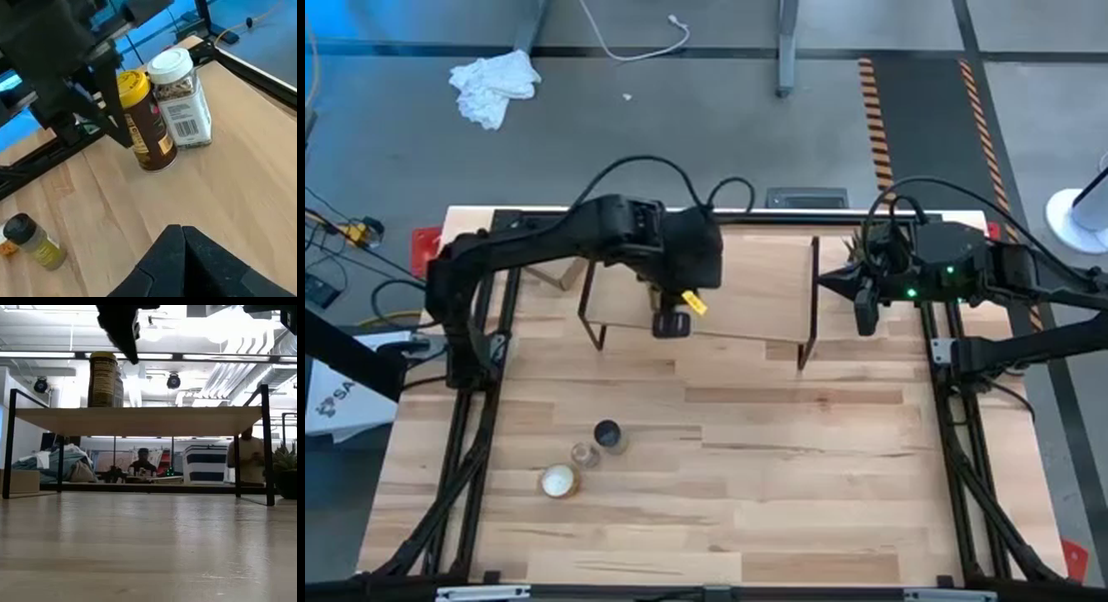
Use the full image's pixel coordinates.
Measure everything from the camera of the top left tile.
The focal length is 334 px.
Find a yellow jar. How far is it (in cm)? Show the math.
Position in the image: (147, 126)
Edge pixels: (124, 70), (162, 168)
Apparent size = sqrt((162 - 124)^2 + (168 - 70)^2) = 105 px
Physical size ≈ 11.6 cm
Depth = focal length * physical size / apparent size = 334 * 11.6 / 105 = 36.9 cm
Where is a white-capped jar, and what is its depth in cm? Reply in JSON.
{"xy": [182, 97], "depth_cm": 34.1}
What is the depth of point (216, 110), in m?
0.423
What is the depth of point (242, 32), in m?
2.347
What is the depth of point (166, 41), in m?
2.563
